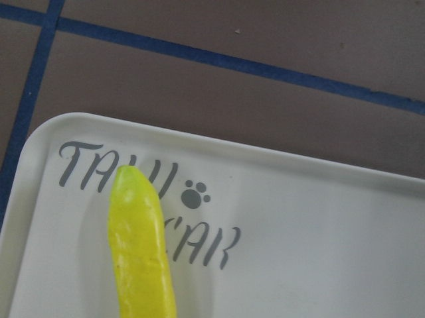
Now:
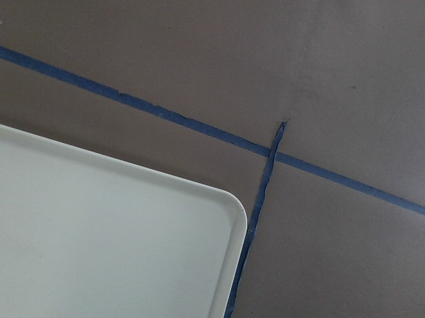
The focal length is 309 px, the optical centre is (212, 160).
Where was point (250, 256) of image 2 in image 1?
out of view
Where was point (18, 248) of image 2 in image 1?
[294, 296]
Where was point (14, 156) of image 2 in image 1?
[273, 185]
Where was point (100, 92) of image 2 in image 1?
[350, 94]
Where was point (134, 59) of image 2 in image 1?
[380, 48]
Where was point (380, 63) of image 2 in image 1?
out of view
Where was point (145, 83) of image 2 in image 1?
[397, 74]
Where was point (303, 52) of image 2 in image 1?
out of view
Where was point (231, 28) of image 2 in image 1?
out of view
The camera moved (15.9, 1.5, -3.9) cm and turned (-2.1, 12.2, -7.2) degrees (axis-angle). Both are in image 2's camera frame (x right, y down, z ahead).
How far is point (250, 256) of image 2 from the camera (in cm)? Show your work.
Same point in image 1: out of view, so can't triangulate
Depth ≈ 32.1 cm
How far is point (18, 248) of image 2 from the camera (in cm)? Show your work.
Same point in image 1: (294, 296)
Lens distortion: small
Corrected for the turn = (294, 296) rotated by (2.1, -12.2, 7.2) degrees = (210, 284)
Parallax in x = 210 − 18 = 192 px
Pixels from centre = 210 − 212 = -2 px
Depth = (focal length × move right − pixels from centre × move ahead) ÷ parallax = (309 × 15.9 − (-2) × (-3.9)) ÷ 192 = (4913.1 − 7.8) ÷ 192 = 4905.3 ÷ 192 = 25.5 cm
